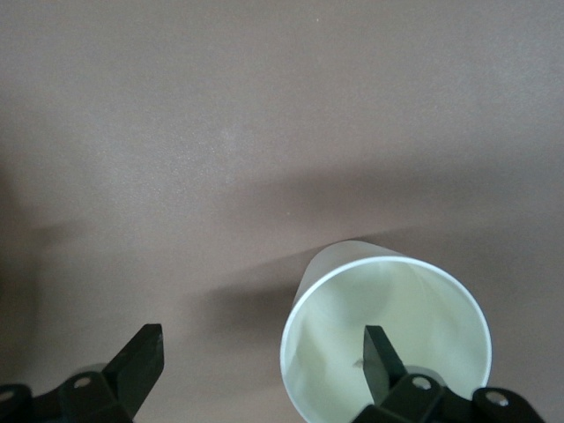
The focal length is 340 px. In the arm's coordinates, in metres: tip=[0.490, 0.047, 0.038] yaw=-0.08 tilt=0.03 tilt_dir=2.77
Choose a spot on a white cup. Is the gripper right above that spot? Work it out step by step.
White cup: at (357, 284)
Going straight down, the gripper lands at: (270, 310)
Offset right in the picture: about 0.053 m
Offset up in the picture: about 0.016 m
Picture right, in the arm's axes = (cos(yaw), sin(yaw)) = (cos(-0.08), sin(-0.08)) = (0.997, -0.080)
Picture up, in the arm's axes = (-sin(yaw), cos(yaw)) = (0.080, 0.997)
Move = offset right * picture right + offset up * picture up = 0.053 * (0.997, -0.080) + 0.016 * (0.080, 0.997) = (0.054, 0.012) m
Goal = tip + move = (0.490, 0.047) + (0.054, 0.012) = (0.544, 0.059) m
Length of the move = sqrt(0.054^2 + 0.012^2) = 0.055 m
Lined up (within 0.02 m)? 0.055 >= 0.02, so no
